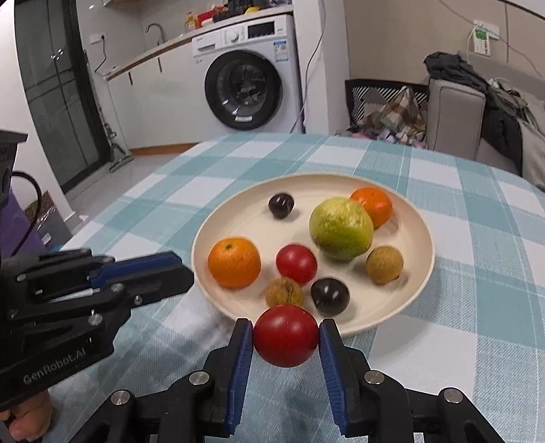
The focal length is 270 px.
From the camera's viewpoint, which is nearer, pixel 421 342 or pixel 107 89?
pixel 421 342

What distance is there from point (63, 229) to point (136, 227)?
4.503 feet

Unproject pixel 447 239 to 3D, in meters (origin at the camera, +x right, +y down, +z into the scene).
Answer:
(0.164, 0.011, 0.212)

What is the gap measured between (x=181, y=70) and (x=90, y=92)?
1.116 meters

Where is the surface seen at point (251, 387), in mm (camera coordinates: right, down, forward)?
(-13, 98, 136)

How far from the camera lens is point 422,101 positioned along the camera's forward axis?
52.99 inches

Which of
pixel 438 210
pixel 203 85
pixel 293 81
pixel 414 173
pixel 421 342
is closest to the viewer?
pixel 421 342

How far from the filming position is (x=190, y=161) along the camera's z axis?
475 mm

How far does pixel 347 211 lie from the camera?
0.182 meters

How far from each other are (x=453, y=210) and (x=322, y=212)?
17.4 centimetres

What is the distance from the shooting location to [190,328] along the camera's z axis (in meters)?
0.178

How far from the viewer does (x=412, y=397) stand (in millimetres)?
60

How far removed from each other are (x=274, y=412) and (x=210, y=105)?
5.242 feet

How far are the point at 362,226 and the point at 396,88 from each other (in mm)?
1655

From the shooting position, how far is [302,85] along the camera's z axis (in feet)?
4.012

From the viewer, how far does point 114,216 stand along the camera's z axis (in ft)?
1.172

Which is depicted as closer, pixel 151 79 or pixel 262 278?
pixel 262 278

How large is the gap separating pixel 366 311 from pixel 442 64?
1124 millimetres

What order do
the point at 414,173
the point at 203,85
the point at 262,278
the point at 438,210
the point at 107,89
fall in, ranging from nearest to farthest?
the point at 262,278, the point at 438,210, the point at 414,173, the point at 203,85, the point at 107,89

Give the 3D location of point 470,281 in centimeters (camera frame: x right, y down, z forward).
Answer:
(16.1, 4.2, 16.9)

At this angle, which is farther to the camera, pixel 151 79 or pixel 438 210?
pixel 151 79

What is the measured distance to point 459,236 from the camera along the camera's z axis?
21.3 cm

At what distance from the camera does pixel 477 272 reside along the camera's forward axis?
0.571ft
